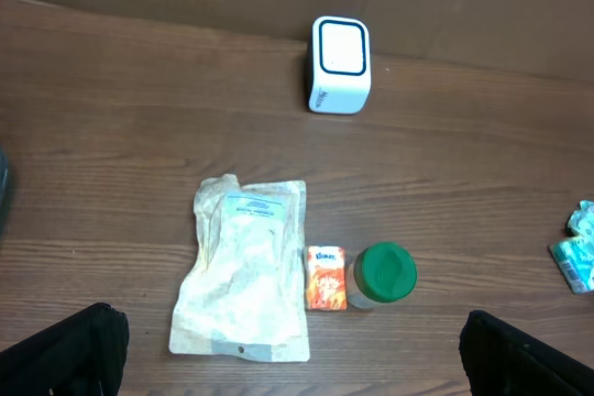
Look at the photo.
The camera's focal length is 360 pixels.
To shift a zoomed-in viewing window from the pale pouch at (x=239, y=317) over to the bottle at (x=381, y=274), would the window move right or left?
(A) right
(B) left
A
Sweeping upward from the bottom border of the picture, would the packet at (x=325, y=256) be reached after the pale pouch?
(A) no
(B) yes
B
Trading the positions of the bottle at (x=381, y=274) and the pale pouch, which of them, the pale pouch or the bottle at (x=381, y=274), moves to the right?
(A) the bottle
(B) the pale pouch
B
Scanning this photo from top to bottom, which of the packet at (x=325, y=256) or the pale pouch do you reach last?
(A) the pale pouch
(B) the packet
A
